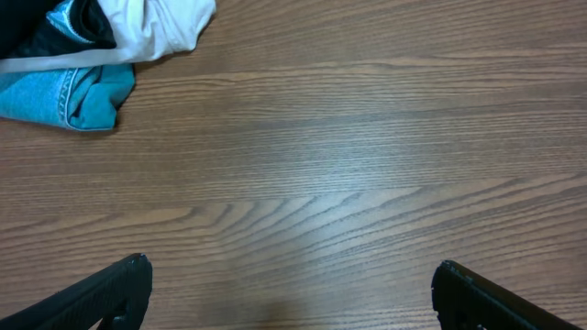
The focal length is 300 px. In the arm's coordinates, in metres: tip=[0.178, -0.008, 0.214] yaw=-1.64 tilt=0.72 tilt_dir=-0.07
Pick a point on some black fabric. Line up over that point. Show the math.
Black fabric: pixel (48, 42)
Spot straight below the gripper: (292, 252)
Gap right in the picture ≈ -0.249 m
Gap up in the picture ≈ 0.203 m
Picture right, in the arm's axes = (cos(yaw), sin(yaw)) = (cos(-1.64), sin(-1.64)) = (-0.069, -0.998)
Picture up, in the arm's axes = (-sin(yaw), cos(yaw)) = (0.998, -0.069)
Move = gap right × picture right + gap up × picture up = -0.249 × (-0.069, -0.998) + 0.203 × (0.998, -0.069) = (0.220, 0.234) m
Target = tip + move = (0.178, -0.008) + (0.220, 0.234) = (0.398, 0.226) m
Length of the move = √(0.220² + 0.234²) = 0.321 m
Lined up before the move (within 0.02 m)? 0.321 ≥ 0.02, so no
